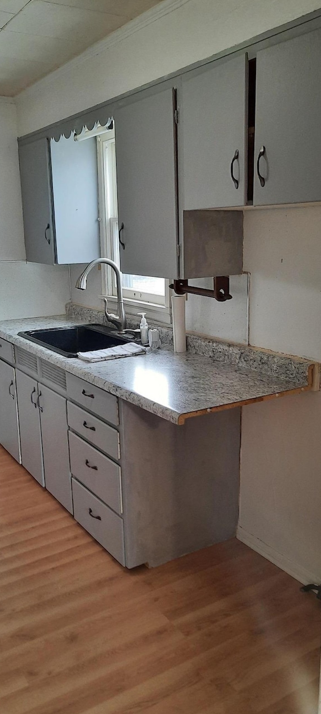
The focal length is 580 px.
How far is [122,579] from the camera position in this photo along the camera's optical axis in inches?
99.5

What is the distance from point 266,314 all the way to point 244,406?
48 centimetres

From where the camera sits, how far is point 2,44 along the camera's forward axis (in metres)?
2.93

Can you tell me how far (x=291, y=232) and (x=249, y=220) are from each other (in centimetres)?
27

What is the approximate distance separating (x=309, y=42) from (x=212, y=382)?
1.25m

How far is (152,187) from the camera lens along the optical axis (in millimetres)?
2566

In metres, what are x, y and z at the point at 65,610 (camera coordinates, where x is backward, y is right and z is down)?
(-2.34, -0.39, 1.03)

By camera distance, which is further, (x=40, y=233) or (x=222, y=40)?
(x=40, y=233)

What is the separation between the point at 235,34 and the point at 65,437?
1962mm

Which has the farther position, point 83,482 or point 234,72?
point 83,482

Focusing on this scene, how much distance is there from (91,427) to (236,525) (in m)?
0.87

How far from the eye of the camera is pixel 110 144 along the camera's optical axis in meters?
3.59

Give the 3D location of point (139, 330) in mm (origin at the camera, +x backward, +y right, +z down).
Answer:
(-3314, -120, -153)

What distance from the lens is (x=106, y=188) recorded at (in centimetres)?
370

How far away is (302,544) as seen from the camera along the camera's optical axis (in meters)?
2.43

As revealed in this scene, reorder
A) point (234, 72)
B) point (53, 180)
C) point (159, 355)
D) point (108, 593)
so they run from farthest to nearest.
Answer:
point (53, 180) → point (159, 355) → point (108, 593) → point (234, 72)

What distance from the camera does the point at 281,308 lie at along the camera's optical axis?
2.35m

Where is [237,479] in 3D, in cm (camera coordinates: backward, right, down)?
(-277, 37, 59)

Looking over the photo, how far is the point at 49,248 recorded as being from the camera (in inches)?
146

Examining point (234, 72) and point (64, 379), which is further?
point (64, 379)

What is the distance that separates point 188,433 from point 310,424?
0.55 meters

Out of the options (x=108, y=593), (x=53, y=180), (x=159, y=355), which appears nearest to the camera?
(x=108, y=593)

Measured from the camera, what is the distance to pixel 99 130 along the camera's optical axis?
10.3ft
